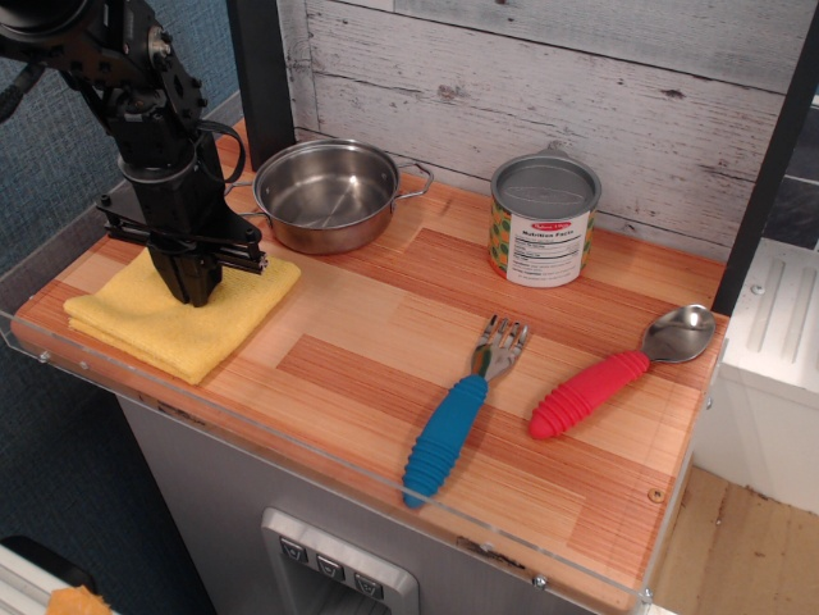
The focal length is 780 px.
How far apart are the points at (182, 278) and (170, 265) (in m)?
0.019
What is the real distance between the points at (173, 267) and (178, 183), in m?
0.073
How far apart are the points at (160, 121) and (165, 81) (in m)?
0.025
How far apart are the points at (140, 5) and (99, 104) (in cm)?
6.2
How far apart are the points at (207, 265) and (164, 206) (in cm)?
4.6
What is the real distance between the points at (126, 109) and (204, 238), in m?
0.092
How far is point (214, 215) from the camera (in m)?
0.447
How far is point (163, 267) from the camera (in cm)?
46.8
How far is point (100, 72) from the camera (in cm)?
34.3
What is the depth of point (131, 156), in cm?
39.9
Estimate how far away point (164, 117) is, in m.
0.383
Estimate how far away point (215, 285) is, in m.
0.494
